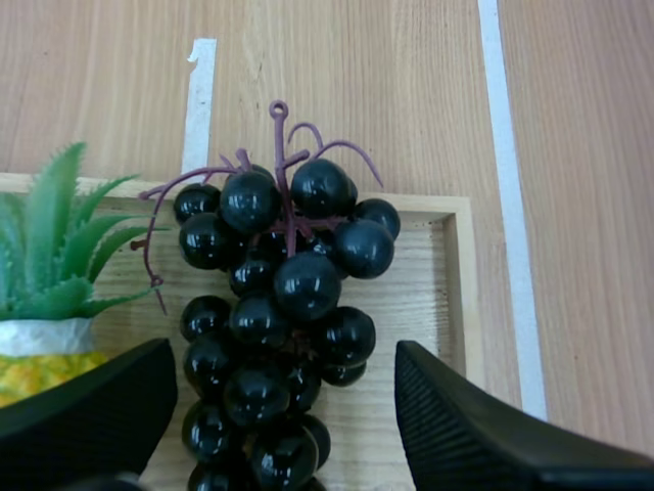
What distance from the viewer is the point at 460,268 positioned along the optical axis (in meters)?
0.176

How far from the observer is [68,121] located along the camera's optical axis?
7.72 inches

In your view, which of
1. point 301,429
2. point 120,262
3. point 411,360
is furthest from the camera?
point 120,262

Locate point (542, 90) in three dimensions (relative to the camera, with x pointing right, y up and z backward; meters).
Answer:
(0.122, 0.092, -0.227)

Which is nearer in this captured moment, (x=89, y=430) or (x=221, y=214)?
(x=89, y=430)

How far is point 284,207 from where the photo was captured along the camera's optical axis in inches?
5.71

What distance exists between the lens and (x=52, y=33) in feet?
0.673

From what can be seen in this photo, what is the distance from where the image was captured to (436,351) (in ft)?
0.596

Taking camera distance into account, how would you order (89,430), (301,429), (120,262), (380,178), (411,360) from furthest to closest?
(380,178), (120,262), (301,429), (411,360), (89,430)

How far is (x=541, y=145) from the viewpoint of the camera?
0.219m

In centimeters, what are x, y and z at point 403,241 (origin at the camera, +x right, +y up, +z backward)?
(3.4, 0.4, -19.1)

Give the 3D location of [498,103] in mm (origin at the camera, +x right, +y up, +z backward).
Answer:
(94, 82, -222)

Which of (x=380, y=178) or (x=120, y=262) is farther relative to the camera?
(x=380, y=178)

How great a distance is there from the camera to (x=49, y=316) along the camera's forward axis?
12.4cm

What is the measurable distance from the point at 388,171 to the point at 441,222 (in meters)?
0.039

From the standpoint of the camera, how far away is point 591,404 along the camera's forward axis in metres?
0.191

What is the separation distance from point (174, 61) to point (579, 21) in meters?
0.241

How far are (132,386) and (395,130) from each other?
17.4 cm

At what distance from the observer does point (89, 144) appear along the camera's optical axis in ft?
0.639

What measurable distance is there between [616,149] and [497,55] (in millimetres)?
87

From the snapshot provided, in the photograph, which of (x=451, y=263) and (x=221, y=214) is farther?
(x=451, y=263)

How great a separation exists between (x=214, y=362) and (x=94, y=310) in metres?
0.044

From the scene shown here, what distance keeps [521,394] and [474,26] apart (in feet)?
0.677
